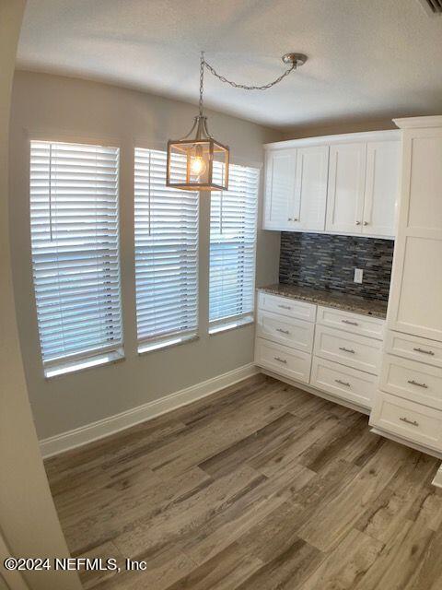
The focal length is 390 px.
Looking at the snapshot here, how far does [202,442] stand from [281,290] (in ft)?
5.31

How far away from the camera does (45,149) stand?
2.41 metres

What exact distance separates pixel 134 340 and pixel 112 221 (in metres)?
0.92

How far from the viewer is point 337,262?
379 centimetres

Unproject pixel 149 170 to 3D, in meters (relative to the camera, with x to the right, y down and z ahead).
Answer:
(-0.53, -0.92, 2.89)

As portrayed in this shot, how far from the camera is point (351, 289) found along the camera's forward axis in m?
3.71

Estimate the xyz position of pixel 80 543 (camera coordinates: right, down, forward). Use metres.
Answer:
(-0.73, 1.29, 2.04)

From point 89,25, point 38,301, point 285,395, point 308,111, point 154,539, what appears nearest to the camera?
point 89,25

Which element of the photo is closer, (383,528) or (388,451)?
(383,528)

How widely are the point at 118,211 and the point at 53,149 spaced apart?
0.55m

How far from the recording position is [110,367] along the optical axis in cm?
293

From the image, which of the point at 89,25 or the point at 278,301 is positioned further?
the point at 278,301

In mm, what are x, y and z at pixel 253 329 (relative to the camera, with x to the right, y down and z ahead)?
(339, 358, 4051)

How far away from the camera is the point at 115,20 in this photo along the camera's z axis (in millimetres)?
1677

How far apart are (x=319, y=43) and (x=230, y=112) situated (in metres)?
1.52

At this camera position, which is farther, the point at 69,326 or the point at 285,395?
the point at 285,395

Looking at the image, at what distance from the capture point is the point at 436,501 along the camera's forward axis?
7.89 ft

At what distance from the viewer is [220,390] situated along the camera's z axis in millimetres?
3768

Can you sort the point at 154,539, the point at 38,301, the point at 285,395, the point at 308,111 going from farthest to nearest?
the point at 285,395, the point at 308,111, the point at 38,301, the point at 154,539

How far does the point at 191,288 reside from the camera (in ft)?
11.1

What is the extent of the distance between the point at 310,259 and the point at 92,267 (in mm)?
2209

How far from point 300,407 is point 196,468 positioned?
1.24 m

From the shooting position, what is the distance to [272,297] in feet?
12.7
